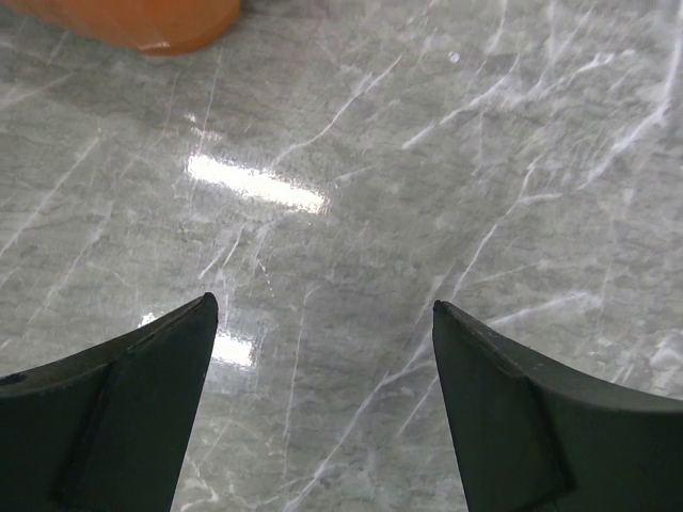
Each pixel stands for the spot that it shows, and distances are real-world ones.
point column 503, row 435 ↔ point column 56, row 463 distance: 8 cm
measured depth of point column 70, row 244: 25 cm
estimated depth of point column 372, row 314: 27 cm
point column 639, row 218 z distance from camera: 28 cm
